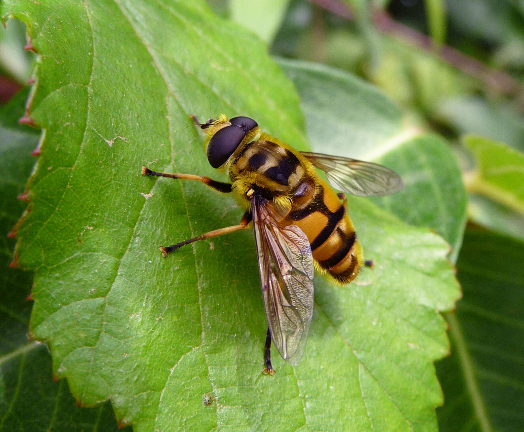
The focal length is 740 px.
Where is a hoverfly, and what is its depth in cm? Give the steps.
Position in the image: (288, 218)
Edges: (253, 120), (301, 356)
Apparent size = √((301 − 253)² + (356 − 120)²) = 241 px
Physical size ≈ 1.4 cm
Depth = focal length × physical size ÷ apparent size = 740 × 1.4 ÷ 241 = 4.3 cm
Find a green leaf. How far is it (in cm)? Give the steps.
Position in the image: (385, 143)
Edges: (282, 60), (464, 221)
Apparent size = √((464 − 282)² + (221 − 60)²) = 243 px
Physical size ≈ 2.0 cm
Depth = focal length × physical size ÷ apparent size = 740 × 2.0 ÷ 243 = 6.1 cm
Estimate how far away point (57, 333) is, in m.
0.035
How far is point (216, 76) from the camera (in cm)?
4.6
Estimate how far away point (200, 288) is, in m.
0.039
